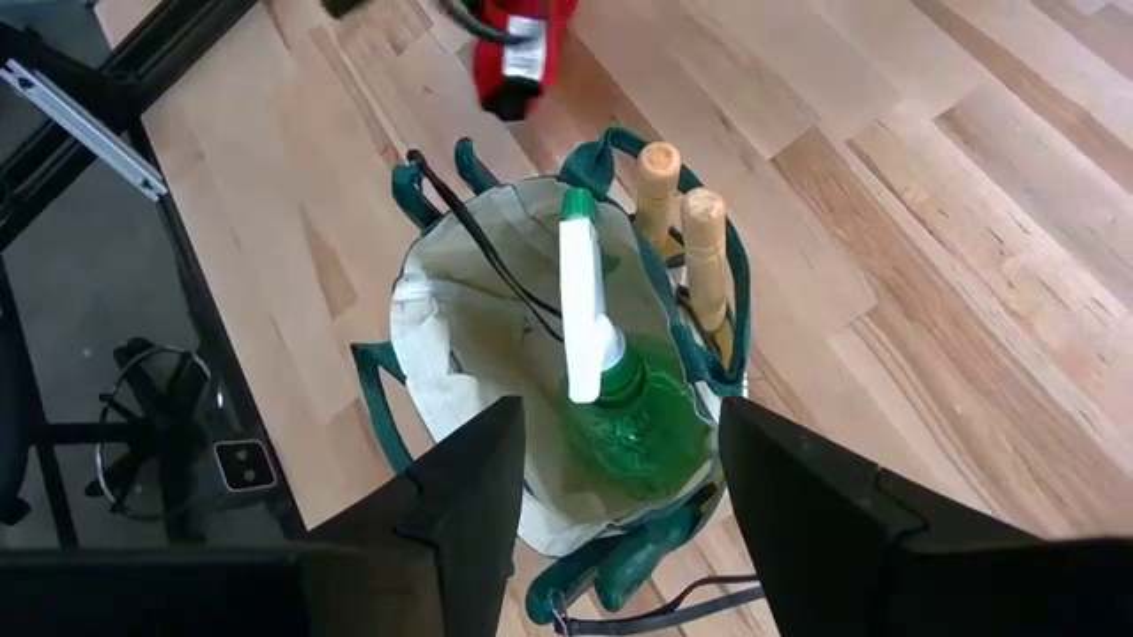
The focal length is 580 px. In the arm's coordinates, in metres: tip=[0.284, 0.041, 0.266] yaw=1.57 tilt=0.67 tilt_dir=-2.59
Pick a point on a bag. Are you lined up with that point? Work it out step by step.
Bag: at (470, 353)
Spot straight below the gripper: (763, 426)
Offset right in the picture ≈ -0.142 m
Offset up in the picture ≈ 0.039 m
Picture right, in the arm's axes = (cos(yaw), sin(yaw)) = (cos(1.57), sin(1.57)) = (0.001, 1.000)
Picture up, in the arm's axes = (-sin(yaw), cos(yaw)) = (-1.000, 0.001)
Move = offset right × picture right + offset up × picture up = -0.142 × (0.001, 1.000) + 0.039 × (-1.000, 0.001) = (-0.039, -0.142) m
Target = tip + move = (0.284, 0.041) + (-0.039, -0.142) = (0.245, -0.101) m
Length of the move = √((-0.039)² + (-0.142)²) = 0.147 m
Lined up (within 0.02 m)? 0.147 ≥ 0.02, so no
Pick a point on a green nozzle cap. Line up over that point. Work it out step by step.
Green nozzle cap: at (579, 209)
Spot straight below the gripper: (763, 426)
Offset right in the picture ≈ -0.054 m
Offset up in the picture ≈ 0.089 m
Picture right, in the arm's axes = (cos(yaw), sin(yaw)) = (cos(1.57), sin(1.57)) = (0.001, 1.000)
Picture up, in the arm's axes = (-sin(yaw), cos(yaw)) = (-1.000, 0.001)
Move = offset right × picture right + offset up × picture up = -0.054 × (0.001, 1.000) + 0.089 × (-1.000, 0.001) = (-0.089, -0.054) m
Target = tip + move = (0.284, 0.041) + (-0.089, -0.054) = (0.195, -0.013) m
Length of the move = √((-0.089)² + (-0.054)²) = 0.104 m
Lined up already (within 0.02 m)? 0.104 ≥ 0.02, so no
